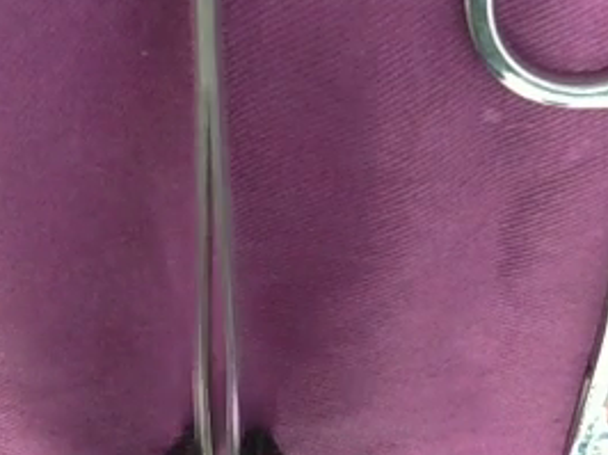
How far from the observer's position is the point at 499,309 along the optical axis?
4.71 inches

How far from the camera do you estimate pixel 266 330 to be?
0.123 metres

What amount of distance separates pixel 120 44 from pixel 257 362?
51 millimetres

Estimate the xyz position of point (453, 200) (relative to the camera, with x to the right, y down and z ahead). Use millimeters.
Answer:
(17, -3, 108)

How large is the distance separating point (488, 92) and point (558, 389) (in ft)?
0.171

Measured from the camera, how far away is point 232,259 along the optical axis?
0.115 metres

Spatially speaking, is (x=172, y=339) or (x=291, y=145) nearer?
(x=291, y=145)

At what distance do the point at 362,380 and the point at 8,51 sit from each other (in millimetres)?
66

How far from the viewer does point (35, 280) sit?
11.9 cm

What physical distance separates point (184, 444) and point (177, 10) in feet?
0.220

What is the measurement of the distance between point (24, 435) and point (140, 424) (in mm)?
21

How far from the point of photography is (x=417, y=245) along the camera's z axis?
0.113 meters

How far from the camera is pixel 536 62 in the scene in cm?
9.6

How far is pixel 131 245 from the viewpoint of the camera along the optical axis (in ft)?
0.375

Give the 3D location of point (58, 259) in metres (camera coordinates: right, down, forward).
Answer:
(-0.032, 0.004, 0.116)

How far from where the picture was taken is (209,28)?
9.3cm

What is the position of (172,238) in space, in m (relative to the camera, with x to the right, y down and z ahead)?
(-0.017, 0.002, 0.113)

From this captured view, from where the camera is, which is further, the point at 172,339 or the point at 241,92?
the point at 172,339

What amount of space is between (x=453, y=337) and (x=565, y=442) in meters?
0.031

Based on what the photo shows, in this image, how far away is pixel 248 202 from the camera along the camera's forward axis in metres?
0.109

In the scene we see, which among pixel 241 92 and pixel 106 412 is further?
pixel 106 412
